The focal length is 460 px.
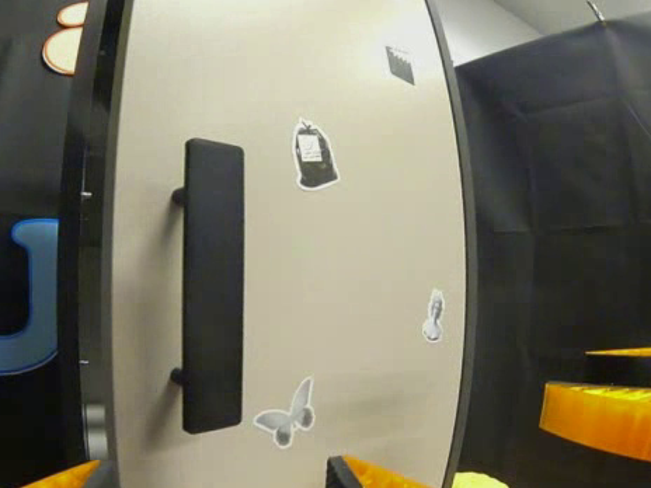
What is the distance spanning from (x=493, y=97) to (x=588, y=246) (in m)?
0.561

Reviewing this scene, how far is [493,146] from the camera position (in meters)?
1.213

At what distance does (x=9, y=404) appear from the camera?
1.818 feet

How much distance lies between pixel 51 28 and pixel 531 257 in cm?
128.3

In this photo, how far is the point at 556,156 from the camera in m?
1.083

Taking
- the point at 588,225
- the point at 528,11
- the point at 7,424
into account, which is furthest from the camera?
the point at 528,11

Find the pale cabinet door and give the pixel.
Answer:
(295, 303)

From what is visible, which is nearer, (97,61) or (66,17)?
(97,61)

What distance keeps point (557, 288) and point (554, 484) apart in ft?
1.909

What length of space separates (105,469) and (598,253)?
45.10 inches

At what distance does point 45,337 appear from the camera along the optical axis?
0.611 m

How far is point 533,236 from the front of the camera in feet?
3.655

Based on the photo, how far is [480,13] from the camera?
185.0cm

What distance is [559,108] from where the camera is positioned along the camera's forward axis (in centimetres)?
108.0

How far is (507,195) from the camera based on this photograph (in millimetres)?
1170

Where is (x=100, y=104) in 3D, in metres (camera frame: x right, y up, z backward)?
(-0.159, 0.119, -0.282)

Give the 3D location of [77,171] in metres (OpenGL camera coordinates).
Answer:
(-0.166, 0.058, -0.268)

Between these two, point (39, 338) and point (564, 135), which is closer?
point (39, 338)
